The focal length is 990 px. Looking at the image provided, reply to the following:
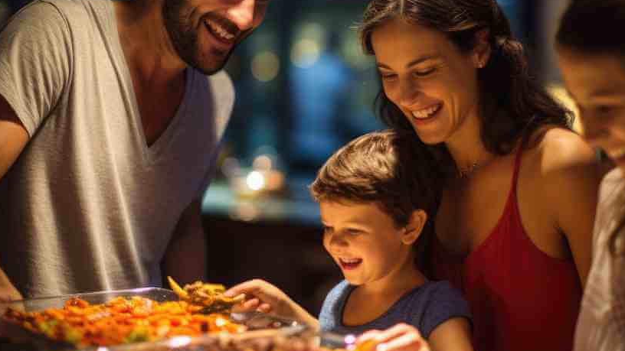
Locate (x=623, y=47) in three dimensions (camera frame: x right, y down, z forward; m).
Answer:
(0.43, -0.18, 1.36)

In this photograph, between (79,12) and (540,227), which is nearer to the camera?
(540,227)

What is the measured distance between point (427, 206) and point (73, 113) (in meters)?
0.92

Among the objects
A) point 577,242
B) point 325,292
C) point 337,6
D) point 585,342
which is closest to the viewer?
point 585,342

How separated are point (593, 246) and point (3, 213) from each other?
1.50 m

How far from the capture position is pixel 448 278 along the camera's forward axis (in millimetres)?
2096

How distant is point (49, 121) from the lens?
2437 mm

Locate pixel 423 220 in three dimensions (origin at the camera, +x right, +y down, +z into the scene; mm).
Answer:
(232, 94, 2052)

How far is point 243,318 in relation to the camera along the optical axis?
1.94 meters

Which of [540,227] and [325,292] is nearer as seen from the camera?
[540,227]

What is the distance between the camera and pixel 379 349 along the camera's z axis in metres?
1.56

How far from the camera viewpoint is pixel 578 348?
5.23ft

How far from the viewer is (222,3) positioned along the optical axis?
7.97ft

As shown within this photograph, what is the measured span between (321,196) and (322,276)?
157 inches

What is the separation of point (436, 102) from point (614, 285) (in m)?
0.62

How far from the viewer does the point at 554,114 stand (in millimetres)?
2104

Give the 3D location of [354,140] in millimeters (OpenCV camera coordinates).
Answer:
(95, -80, 2260)

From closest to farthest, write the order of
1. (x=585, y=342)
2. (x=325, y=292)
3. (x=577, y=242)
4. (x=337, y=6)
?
(x=585, y=342), (x=577, y=242), (x=325, y=292), (x=337, y=6)

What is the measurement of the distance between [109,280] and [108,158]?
0.31 meters

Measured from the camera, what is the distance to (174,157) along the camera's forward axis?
2628 millimetres

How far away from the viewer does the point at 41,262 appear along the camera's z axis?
2.47 m

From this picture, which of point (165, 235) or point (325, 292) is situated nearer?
point (165, 235)

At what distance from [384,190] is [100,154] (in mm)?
817
